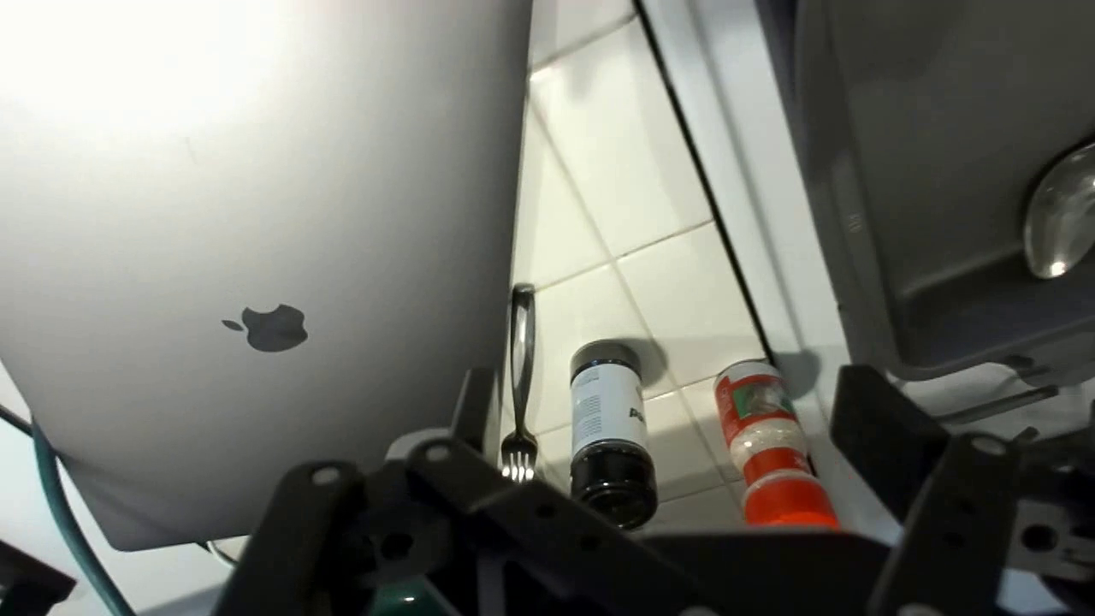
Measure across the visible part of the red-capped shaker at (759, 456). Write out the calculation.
Actual size ≈ 4.3 cm
Endpoints: (735, 466), (805, 438)
Size in pixels = √((805 - 735)² + (466 - 438)²) = 75 px
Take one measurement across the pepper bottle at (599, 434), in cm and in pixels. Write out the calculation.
Actual size ≈ 4.2 cm
Endpoints: (572, 436), (647, 433)
Size in pixels = √((647 - 572)² + (436 - 433)²) = 75 px
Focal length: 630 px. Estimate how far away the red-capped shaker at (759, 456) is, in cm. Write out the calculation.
Distance = focal length × actual size / size in pixels = 630 × 4.3 / 75 = 36.1 cm
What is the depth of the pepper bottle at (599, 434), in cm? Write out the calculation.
Distance = focal length × actual size / size in pixels = 630 × 4.2 / 75 = 35.3 cm
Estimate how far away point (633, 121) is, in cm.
30.4
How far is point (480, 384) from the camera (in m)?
0.14
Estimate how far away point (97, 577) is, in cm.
37.2
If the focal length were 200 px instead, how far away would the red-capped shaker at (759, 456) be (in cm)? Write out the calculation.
Distance = focal length × actual size / size in pixels = 200 × 4.3 / 75 = 11.5 cm
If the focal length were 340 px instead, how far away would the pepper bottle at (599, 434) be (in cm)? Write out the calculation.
Distance = focal length × actual size / size in pixels = 340 × 4.2 / 75 = 19.0 cm
